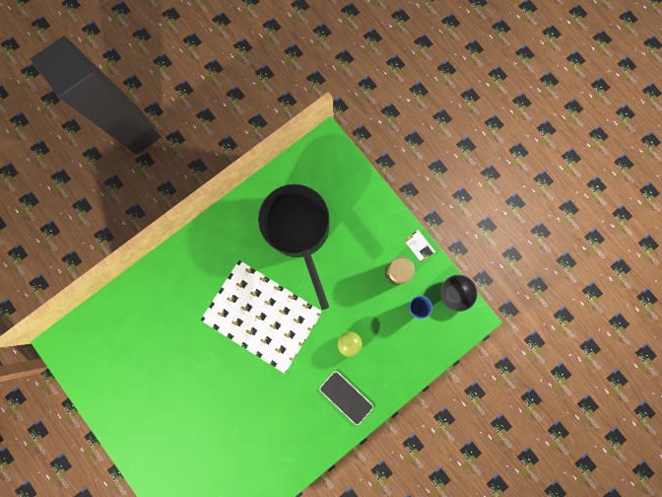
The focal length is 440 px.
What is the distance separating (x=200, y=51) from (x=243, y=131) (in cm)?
45.6

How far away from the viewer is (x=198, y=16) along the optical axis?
2.148m

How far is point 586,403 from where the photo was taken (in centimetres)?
186.6

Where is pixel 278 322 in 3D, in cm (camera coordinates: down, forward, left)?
(22.2, 130.9, 15.7)

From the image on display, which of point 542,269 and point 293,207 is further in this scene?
point 542,269

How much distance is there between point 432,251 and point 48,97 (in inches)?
77.08

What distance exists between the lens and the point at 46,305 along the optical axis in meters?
1.220

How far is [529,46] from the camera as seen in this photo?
2088 mm

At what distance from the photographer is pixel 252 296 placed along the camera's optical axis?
52.02 inches

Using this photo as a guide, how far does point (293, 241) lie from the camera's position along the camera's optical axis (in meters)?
1.337

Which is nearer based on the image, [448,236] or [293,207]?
[293,207]

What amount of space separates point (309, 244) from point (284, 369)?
0.377 meters

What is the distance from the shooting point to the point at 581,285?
193.3cm

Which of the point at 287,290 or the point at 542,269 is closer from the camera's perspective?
the point at 287,290

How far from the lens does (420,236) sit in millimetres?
1332

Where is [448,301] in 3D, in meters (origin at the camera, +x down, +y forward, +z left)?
(0.158, 1.297, -0.351)

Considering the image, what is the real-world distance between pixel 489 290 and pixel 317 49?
1389mm
